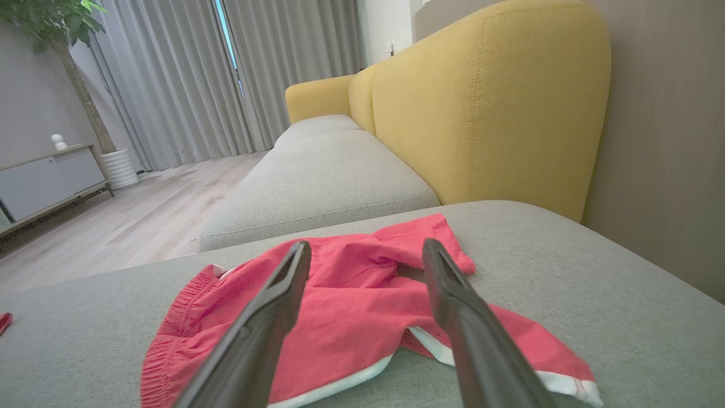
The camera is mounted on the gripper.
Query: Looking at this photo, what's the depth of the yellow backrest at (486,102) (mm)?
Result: 502 mm.
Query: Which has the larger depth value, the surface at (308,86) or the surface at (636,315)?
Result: The surface at (308,86).
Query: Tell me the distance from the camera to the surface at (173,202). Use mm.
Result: 2026 mm.
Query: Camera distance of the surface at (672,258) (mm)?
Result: 488 mm.
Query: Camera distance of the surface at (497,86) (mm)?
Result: 487 mm.
